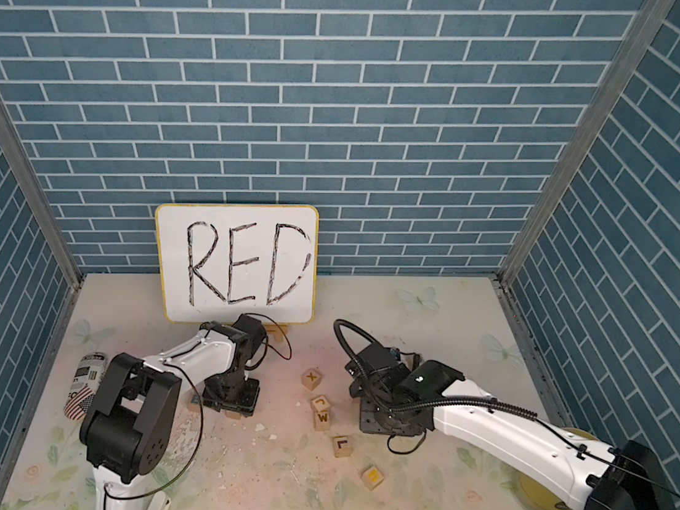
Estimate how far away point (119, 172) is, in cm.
102.8
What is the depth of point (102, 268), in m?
1.25
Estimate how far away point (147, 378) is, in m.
0.58
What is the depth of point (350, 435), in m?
0.94
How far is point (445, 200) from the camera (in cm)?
109.0
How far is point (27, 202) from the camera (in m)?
1.05
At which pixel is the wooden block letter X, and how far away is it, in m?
(310, 379), 0.998 m
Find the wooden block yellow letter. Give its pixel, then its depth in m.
(372, 476), 0.860 m
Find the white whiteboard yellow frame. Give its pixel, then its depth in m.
(220, 264), 1.011 m
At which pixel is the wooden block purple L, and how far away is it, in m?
(342, 446), 0.902 m
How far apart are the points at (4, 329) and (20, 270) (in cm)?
14.5
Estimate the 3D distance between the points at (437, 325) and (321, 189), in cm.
45.3
